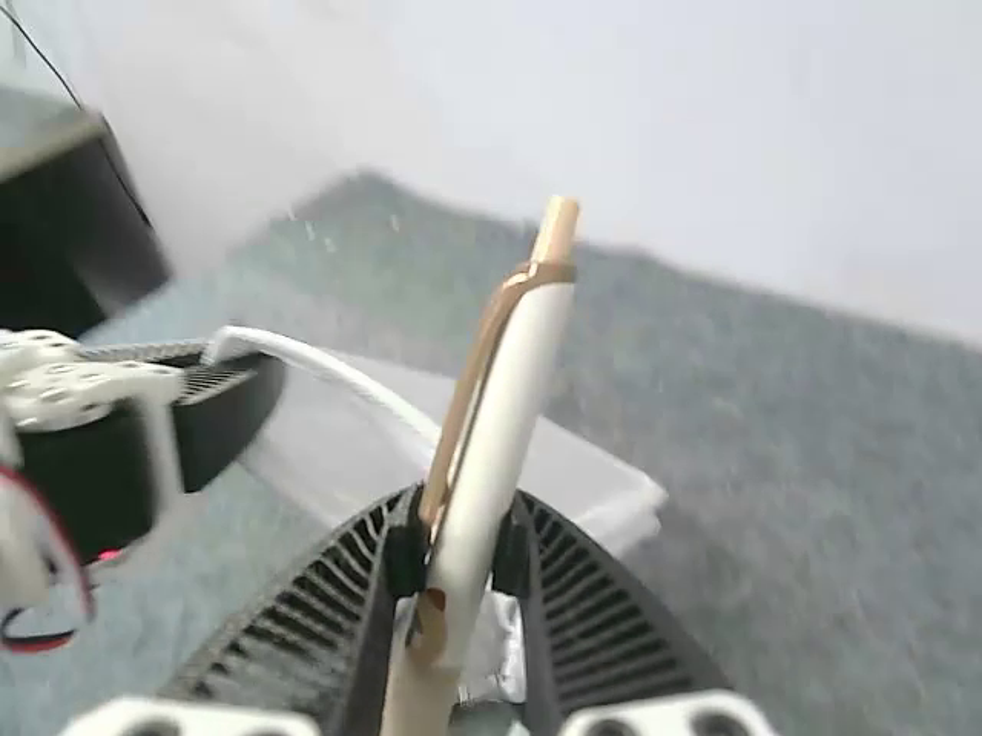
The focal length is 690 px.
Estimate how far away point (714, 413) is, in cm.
49.8
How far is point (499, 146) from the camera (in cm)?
68.0
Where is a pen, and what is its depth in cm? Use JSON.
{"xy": [502, 387], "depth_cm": 12.4}
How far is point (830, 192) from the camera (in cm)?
50.2
